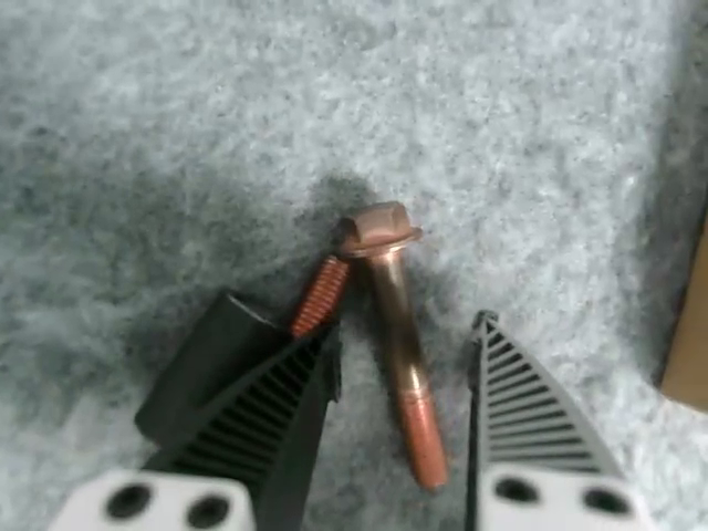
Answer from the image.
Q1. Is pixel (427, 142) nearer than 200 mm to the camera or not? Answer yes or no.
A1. yes

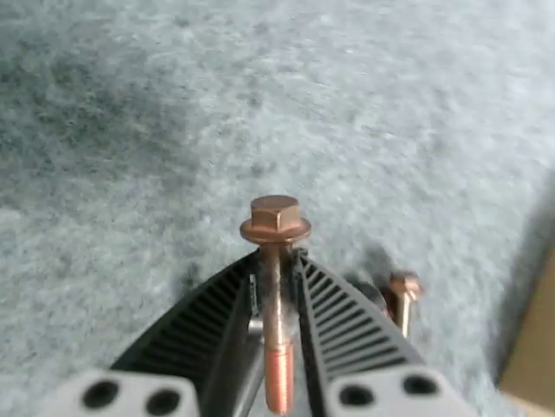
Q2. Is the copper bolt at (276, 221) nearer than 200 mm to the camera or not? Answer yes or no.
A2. yes

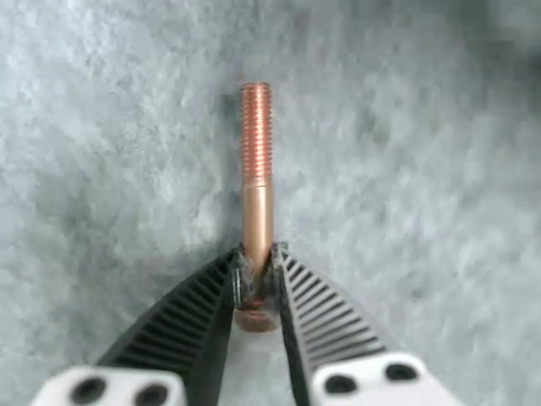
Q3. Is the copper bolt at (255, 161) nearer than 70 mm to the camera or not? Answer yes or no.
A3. no

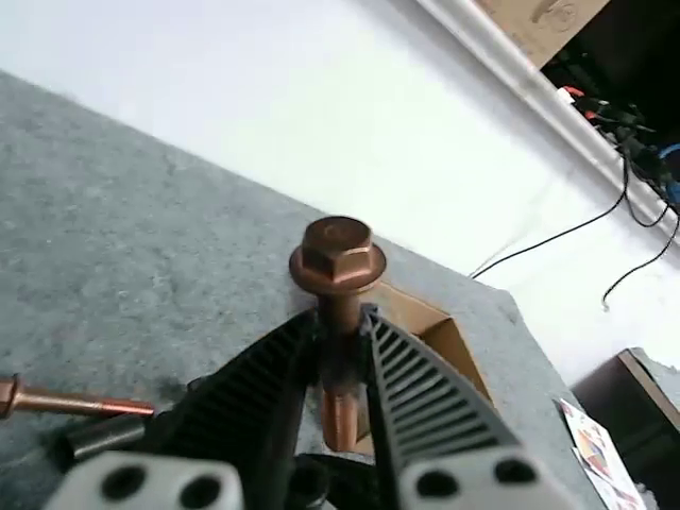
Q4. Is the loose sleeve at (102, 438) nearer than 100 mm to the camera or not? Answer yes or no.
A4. no

